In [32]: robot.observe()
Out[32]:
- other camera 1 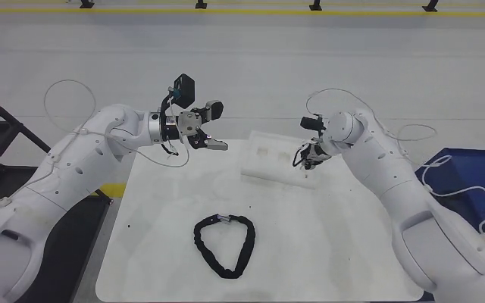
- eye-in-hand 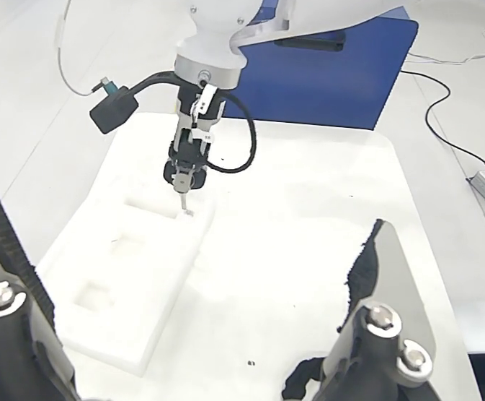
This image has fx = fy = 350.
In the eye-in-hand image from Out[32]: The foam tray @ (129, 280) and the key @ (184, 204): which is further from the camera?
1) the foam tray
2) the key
2)
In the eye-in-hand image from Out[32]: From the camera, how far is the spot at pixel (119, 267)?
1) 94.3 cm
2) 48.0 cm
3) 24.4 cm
2)
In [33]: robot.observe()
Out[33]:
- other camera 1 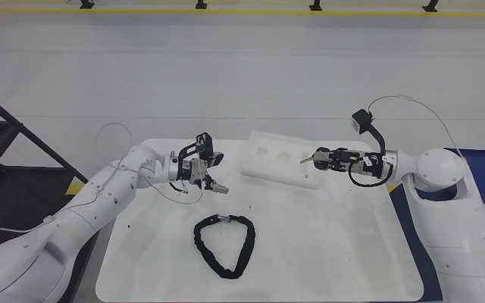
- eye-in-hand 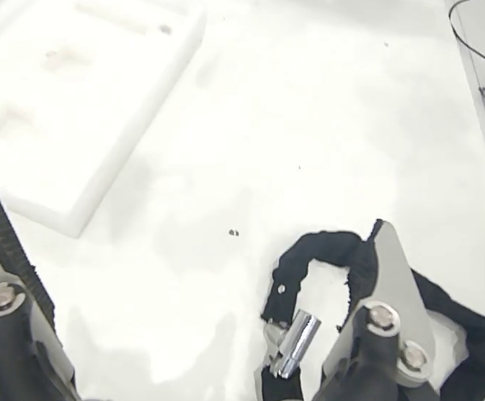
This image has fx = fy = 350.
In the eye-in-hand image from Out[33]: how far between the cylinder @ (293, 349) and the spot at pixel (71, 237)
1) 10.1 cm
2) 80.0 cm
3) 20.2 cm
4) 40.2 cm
3)
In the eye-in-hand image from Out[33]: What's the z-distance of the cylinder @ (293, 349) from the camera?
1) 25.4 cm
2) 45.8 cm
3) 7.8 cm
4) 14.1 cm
1)
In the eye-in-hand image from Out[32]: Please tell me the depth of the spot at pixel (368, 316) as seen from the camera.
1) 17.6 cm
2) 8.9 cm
2)
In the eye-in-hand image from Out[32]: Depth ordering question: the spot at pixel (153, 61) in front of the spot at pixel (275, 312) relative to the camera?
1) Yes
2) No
2)
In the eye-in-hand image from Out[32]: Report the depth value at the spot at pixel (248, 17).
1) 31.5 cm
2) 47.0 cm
1)
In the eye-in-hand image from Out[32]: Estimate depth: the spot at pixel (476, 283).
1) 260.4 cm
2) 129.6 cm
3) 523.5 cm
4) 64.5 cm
2)
